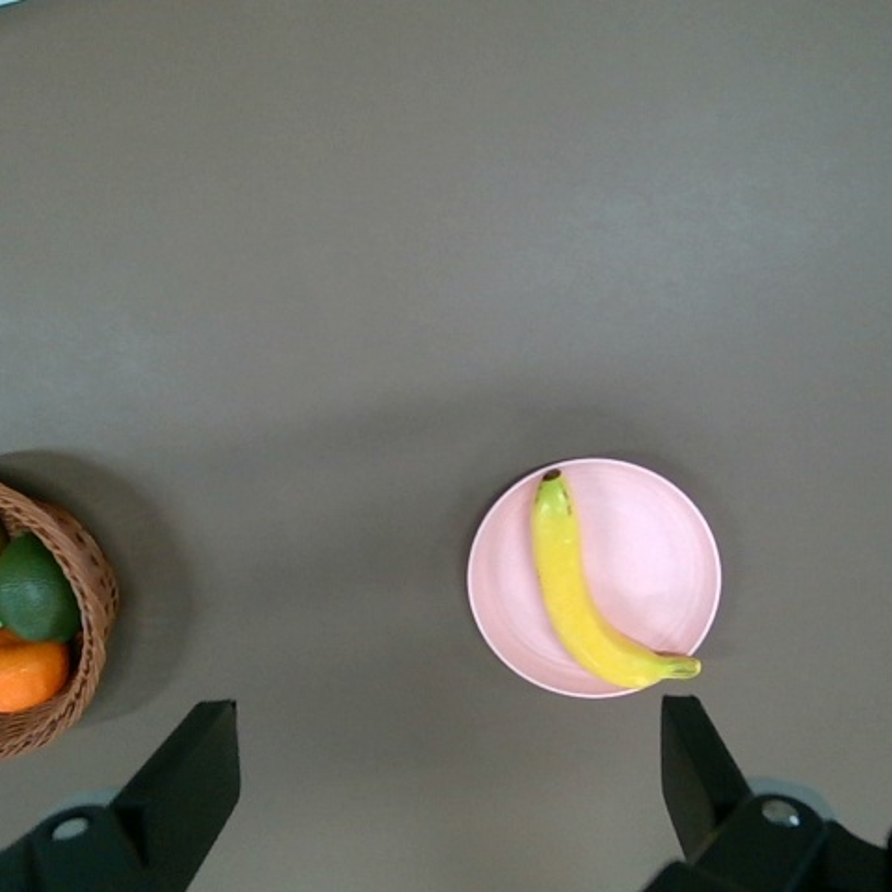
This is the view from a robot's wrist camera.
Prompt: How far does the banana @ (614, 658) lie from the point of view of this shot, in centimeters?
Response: I'd estimate 56.4 centimeters.

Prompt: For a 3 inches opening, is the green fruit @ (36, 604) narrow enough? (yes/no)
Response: yes

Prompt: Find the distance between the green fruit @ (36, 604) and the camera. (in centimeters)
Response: About 54.8 centimeters from the camera.

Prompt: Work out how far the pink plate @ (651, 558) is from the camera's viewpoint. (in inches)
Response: Close to 22.7 inches.

